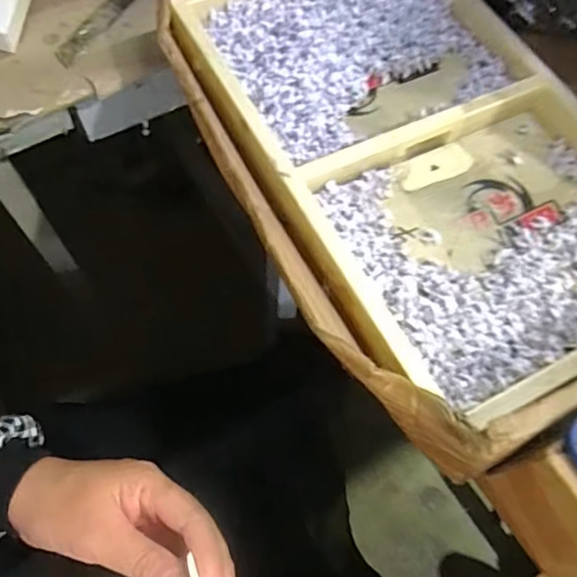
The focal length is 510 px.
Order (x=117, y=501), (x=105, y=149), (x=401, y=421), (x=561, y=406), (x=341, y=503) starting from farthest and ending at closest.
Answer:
(x=105, y=149) > (x=341, y=503) > (x=117, y=501) > (x=401, y=421) > (x=561, y=406)

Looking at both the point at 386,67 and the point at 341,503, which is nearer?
the point at 386,67

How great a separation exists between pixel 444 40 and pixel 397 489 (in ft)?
2.627

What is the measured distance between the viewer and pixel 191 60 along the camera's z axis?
1.115 ft

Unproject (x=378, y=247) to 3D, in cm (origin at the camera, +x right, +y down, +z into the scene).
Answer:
(5.0, -2.1, 28.4)

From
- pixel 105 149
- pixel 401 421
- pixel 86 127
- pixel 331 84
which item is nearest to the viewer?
pixel 401 421

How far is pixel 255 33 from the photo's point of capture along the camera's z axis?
13.56 inches

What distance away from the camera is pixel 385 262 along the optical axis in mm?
280

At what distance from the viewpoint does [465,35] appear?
1.207ft

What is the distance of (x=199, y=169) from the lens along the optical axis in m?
1.298

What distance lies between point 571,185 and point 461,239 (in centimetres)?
8.3

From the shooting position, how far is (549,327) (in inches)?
10.44

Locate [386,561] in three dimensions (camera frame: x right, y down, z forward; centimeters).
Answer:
(17.8, 50.1, 89.6)

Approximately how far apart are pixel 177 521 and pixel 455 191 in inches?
9.79

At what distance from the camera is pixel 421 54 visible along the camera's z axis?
35.8 cm

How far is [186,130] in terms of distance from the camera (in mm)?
1221

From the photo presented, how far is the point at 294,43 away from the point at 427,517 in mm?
866

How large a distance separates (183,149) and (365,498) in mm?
891

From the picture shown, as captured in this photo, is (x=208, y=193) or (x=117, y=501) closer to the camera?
(x=117, y=501)

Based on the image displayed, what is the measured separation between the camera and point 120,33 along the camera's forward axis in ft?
1.248

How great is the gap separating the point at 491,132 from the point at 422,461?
0.768 meters

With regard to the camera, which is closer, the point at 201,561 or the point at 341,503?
the point at 201,561

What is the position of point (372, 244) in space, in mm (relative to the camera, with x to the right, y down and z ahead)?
(46, -23, 285)
